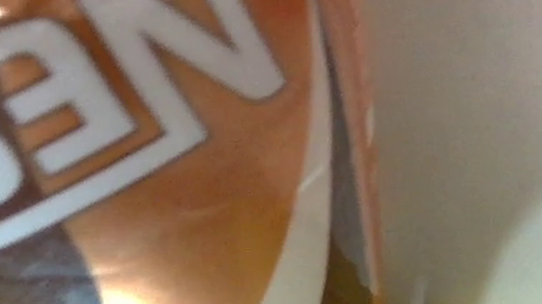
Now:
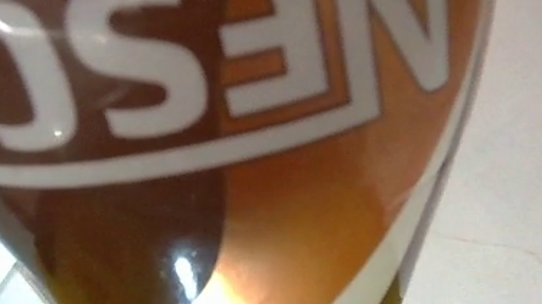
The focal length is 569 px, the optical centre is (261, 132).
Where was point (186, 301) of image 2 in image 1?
moved
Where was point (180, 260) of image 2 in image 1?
moved
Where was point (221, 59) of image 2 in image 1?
moved
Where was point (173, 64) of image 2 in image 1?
moved
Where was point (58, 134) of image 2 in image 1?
moved
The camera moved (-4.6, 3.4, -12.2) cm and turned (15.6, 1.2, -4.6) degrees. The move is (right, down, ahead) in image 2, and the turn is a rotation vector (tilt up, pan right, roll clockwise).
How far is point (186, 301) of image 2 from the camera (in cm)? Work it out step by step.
In image 1: it moved, so can't triangulate
Estimated depth ≈ 5.2 cm
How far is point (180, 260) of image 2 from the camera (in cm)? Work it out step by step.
In image 1: it moved, so can't triangulate
Estimated depth ≈ 5.0 cm
